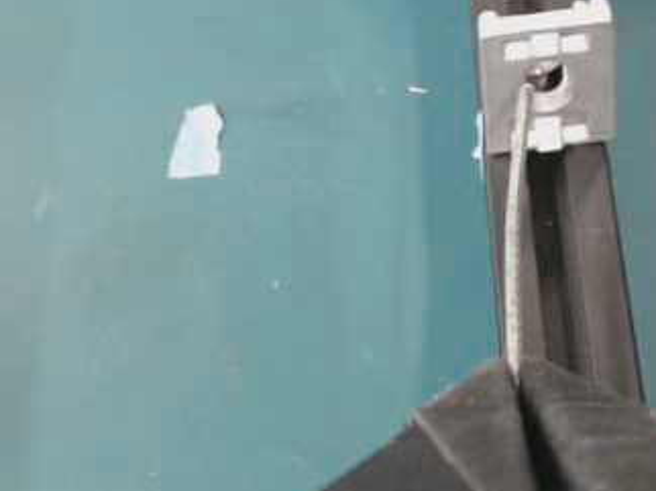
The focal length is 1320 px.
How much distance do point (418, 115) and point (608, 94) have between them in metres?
0.074

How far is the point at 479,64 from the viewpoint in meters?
0.196

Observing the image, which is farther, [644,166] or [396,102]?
[396,102]

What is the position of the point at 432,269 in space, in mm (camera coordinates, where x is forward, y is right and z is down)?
(248, 20, 5)

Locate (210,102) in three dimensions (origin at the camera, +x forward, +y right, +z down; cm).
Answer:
(28.4, -2.4, -3.0)

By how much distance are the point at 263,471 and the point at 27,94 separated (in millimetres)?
111

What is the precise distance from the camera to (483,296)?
243 millimetres

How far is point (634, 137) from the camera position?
258mm

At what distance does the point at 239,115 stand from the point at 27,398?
7.4cm

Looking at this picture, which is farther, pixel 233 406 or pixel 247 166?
pixel 247 166

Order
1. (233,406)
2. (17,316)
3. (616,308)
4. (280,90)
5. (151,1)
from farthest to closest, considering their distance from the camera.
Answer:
(151,1)
(280,90)
(17,316)
(233,406)
(616,308)

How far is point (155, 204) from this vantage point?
270 mm

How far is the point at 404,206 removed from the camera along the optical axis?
25.9 cm

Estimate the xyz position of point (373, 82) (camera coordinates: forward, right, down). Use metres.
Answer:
(0.279, 0.010, -0.034)

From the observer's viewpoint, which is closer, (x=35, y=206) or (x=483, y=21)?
(x=483, y=21)

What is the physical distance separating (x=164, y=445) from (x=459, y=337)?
0.057 metres

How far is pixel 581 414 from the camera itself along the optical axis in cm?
12.3

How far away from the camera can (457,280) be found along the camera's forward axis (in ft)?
0.808

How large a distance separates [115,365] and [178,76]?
7.2cm

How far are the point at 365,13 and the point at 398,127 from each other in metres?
0.034

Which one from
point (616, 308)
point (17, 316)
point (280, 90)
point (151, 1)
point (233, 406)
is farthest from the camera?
point (151, 1)

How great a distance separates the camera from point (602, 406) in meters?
0.126

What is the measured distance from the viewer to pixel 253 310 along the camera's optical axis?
0.251 metres
